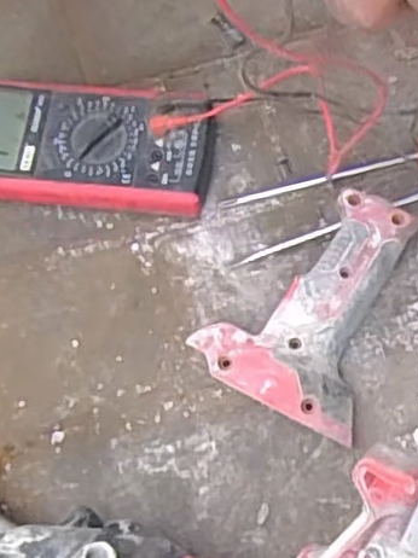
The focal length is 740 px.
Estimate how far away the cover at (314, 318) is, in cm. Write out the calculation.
Endpoints: (368, 193), (263, 405)
Real size: about 15.6 cm
Apparent size = sqrt((368 - 263)^2 + (405 - 193)^2) = 237 px
Depth = focal length * real size / apparent size = 740 * 15.6 / 237 = 48.7 cm
